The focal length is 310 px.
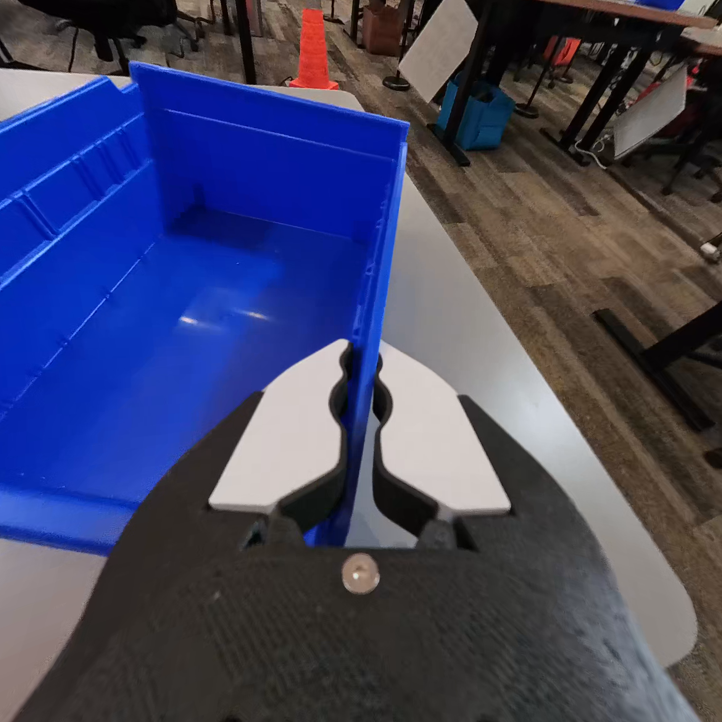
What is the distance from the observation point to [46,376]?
0.191m

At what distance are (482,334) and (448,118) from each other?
238.4cm

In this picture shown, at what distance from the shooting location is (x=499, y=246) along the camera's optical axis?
5.153 ft

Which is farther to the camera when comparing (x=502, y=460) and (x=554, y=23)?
(x=554, y=23)

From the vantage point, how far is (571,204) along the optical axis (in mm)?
1915

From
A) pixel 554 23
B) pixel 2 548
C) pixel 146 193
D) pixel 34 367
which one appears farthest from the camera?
pixel 554 23

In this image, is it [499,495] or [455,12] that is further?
[455,12]

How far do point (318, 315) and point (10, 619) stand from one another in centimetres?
22.1

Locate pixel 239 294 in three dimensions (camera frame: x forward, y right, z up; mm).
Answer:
(247, -97, 53)

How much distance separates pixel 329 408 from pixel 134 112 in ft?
0.921

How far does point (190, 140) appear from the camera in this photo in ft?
0.825

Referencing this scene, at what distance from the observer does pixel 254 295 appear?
0.249 m

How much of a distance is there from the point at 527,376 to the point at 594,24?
2.372 metres

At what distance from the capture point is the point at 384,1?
3195 millimetres

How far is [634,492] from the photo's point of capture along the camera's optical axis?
95.0 cm

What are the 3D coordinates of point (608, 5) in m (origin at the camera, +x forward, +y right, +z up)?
(1.412, 1.140, 1.641)

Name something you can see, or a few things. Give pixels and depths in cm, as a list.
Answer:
- blue bin [273, 165]: 26.2 cm
- orange cone [313, 46]: 215.1 cm

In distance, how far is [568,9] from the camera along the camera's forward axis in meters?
1.449
